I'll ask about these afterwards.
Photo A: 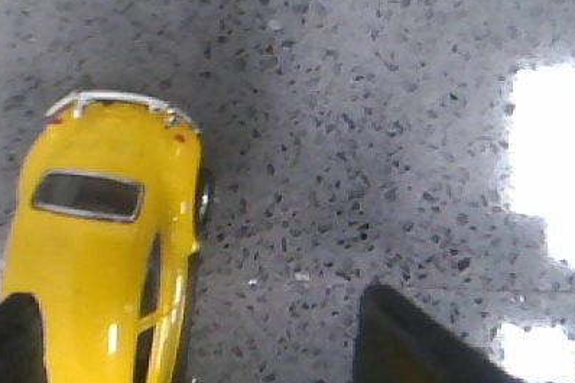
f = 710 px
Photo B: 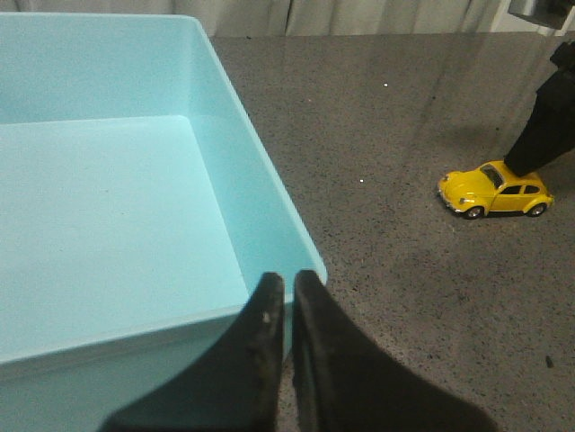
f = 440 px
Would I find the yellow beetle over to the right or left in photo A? Left.
